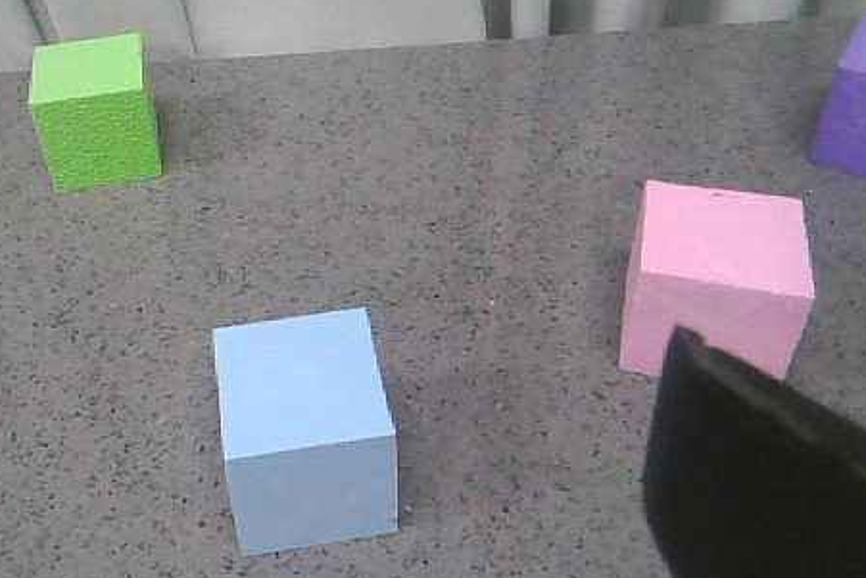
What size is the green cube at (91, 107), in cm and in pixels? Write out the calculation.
Real size ≈ 8.2 cm
Edge pixels: (81, 41), (104, 183)
Size in the image = √((104 − 81)² + (183 − 41)²) = 144 px
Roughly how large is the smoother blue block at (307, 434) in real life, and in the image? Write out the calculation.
Real size ≈ 8.2 cm
Edge pixels: (292, 319), (323, 542)
Size in the image = √((323 − 292)² + (542 − 319)²) = 225 px
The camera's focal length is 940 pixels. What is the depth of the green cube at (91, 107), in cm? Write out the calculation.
Distance = focal length × real size / size in the image = 940 × 8.2 / 144 = 53.5 cm
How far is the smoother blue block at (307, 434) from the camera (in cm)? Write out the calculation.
Distance = focal length × real size / size in the image = 940 × 8.2 / 225 = 34.3 cm
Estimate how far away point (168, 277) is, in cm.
47.1
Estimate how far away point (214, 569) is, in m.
0.348
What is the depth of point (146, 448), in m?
0.392
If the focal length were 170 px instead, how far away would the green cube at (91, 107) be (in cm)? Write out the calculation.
Distance = focal length × real size / size in the image = 170 × 8.2 / 144 = 9.7 cm
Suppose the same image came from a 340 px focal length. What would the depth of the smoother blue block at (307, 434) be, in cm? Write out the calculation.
Distance = focal length × real size / size in the image = 340 × 8.2 / 225 = 12.4 cm
